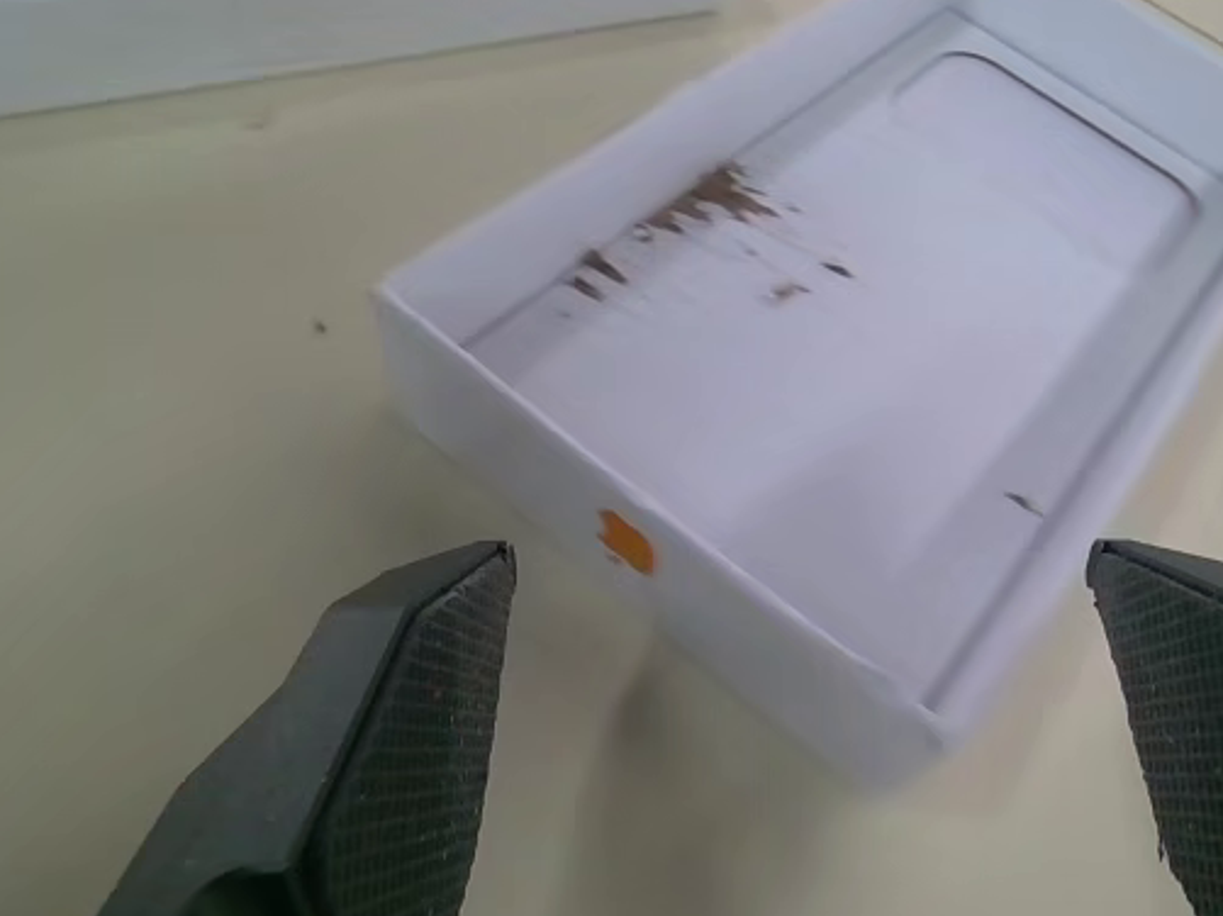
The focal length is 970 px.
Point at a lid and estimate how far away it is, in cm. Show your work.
Location: (880, 386)
Opposite edges: (619, 132), (1136, 476)
Span in the image = √((1136 − 619)² + (476 − 132)²) = 621 px
Real span ≈ 10.7 cm
Depth = focal length × real span ÷ span in the image = 970 × 10.7 ÷ 621 = 16.7 cm
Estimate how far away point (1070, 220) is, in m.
0.215
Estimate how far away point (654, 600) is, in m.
0.136
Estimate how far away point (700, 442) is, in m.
0.158
